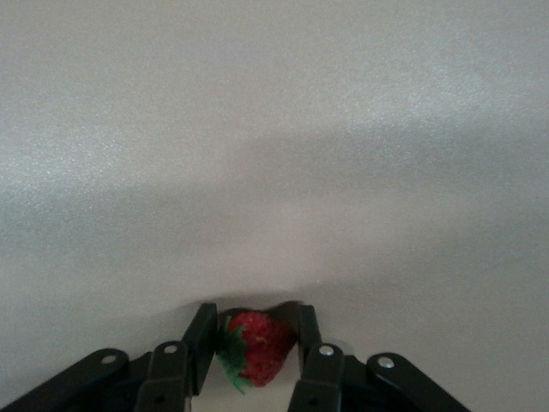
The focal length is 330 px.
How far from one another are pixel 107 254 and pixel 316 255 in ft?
0.313

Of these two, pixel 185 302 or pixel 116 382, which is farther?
pixel 185 302

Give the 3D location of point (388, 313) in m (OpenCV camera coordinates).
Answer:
(0.054, 0.051, 0.162)

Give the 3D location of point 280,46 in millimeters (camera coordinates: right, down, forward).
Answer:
(1, -70, 142)

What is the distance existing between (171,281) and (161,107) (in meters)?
0.078

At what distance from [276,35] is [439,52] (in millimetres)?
73

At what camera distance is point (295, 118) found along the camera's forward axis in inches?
5.78

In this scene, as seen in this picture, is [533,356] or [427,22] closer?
[427,22]

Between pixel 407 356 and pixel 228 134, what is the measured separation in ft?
0.457

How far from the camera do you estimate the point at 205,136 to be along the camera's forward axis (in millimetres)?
146

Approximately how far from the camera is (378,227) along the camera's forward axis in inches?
6.13

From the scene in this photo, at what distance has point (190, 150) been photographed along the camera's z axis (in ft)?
0.480

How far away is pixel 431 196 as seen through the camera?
15.5 cm

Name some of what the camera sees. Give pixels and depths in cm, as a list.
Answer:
- small red strawberry (256, 347): 13.5 cm

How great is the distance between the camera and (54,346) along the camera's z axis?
155 mm

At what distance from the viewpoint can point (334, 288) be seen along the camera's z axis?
0.521ft

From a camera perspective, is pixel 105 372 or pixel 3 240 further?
pixel 3 240

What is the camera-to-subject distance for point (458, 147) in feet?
0.502
